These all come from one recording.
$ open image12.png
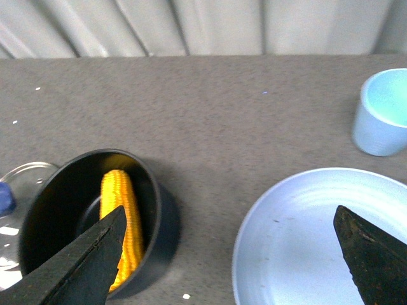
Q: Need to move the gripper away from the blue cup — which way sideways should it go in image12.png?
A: Left
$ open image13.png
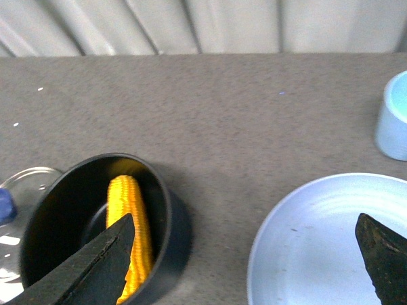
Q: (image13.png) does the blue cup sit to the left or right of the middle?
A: Right
